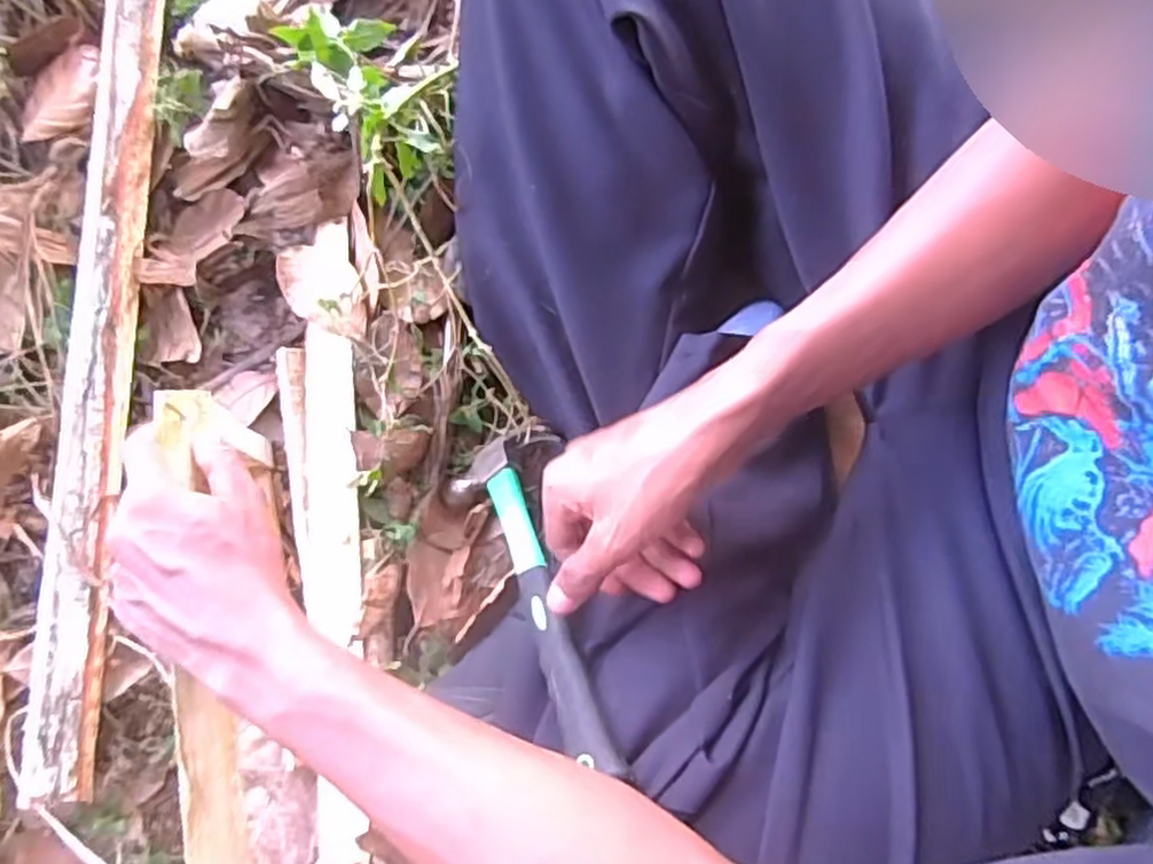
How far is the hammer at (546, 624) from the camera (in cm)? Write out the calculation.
Edges: (483, 447), (604, 774)
Actual span across the line of sight ≈ 20.5 cm
Apparent span = √((604 - 483)² + (774 - 447)²) = 349 px
Focal length ≈ 790 px
Depth = focal length · actual span / apparent span = 790 · 20.5 / 349 = 46.4 cm
